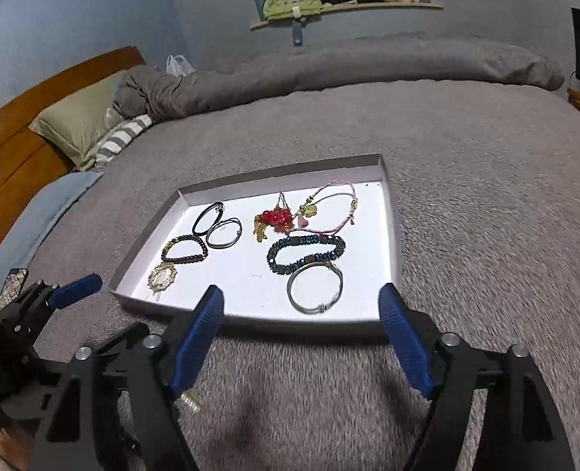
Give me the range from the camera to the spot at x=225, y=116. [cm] 69.1 cm.
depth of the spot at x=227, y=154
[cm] 47.3 cm.
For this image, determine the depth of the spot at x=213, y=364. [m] 0.179 m.
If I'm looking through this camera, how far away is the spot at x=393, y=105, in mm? 452 mm.
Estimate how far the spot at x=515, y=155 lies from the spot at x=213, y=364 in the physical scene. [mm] 437 mm.
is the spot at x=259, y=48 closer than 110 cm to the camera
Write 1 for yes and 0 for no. 0
